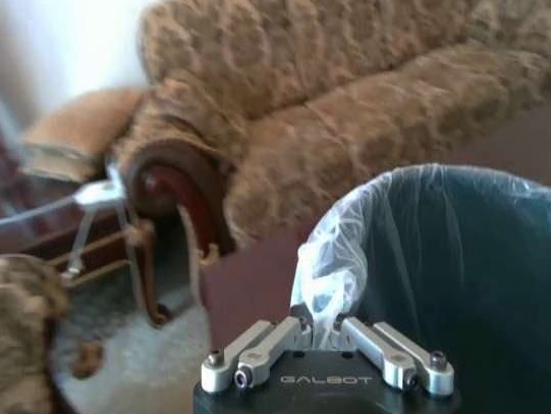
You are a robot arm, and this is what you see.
What is the depth value of the spot at pixel (543, 349)? Use centimetres. A rough figure will do.
Approx. 26 cm.
In terms of distance from the camera, by what margin does the spot at pixel (123, 328) exceed the spot at pixel (58, 288)? Use centimetres. A rough figure will do.
Approx. 75 cm.
From where the camera is, is the spot at pixel (472, 203) the more distant one compared to the spot at pixel (183, 301)?
No.
In this picture, how far from the camera is the spot at pixel (549, 306)? Use centimetres. A rough figure will do.
Approx. 25 cm.
Please report the distance between the lens and the spot at pixel (64, 182). Use centimetres. A rough figure will do.
Approx. 159 cm.
If you stretched a string from the spot at pixel (549, 306) straight to the spot at pixel (472, 203), how long would it be? Use centimetres. A rough figure will do.
Approx. 9 cm.
Now find how far the spot at pixel (123, 328) is from the spot at pixel (183, 301). Use centimetres. A rough figure will do.
Approx. 31 cm.
